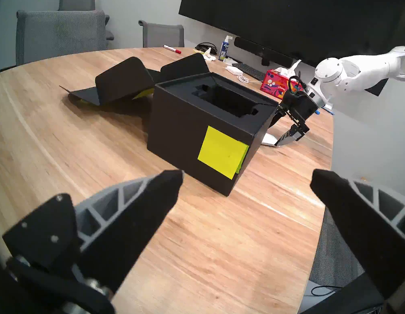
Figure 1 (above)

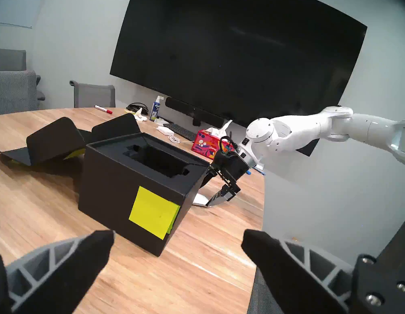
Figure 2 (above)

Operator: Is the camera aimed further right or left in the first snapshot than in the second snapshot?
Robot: Left
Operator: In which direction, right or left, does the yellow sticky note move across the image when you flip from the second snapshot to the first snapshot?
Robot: Right
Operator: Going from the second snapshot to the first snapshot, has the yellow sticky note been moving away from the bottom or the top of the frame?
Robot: The bottom
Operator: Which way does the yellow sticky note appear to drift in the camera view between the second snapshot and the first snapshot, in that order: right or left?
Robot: Right
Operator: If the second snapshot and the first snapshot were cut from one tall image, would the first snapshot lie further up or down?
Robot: Down
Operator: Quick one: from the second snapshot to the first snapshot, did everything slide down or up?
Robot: Up
